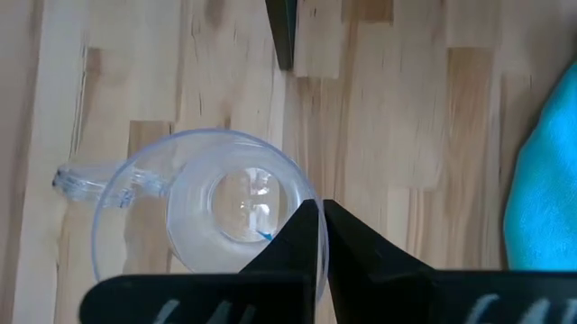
What's the depth to point [212, 66]? Give it in cm. A rough figure will do. Digits only. -> 25
Who is nearer to the camera, point [338, 303] or point [141, 27]? -> point [338, 303]
Please estimate how far point [487, 162] lies from point [345, 307]. Give it in cm. A rough figure will do. Digits only. -> 22
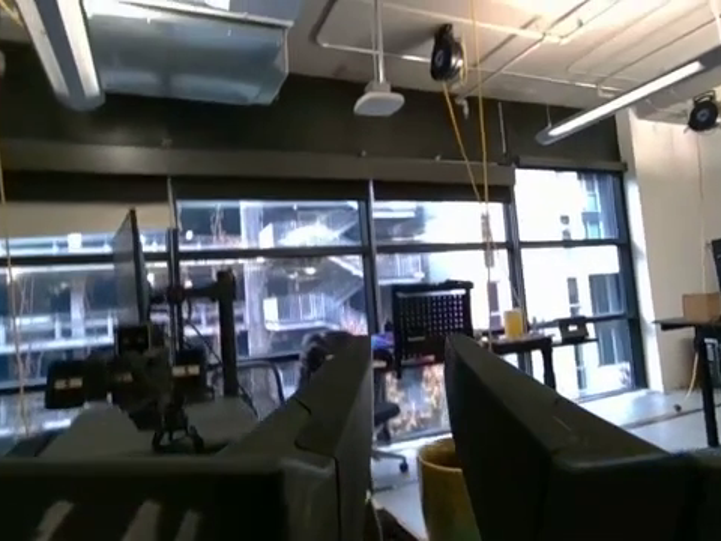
What's the depth to point [295, 286]? Give it in cm. A rough figure will do. Digits only. -> 389
Who is nearer to the camera, point [404, 269] or point [202, 120]? -> point [202, 120]
Please estimate how far point [135, 151] lies from point [21, 386]. Give it in cm. A rough figure will do. Digits only. -> 174
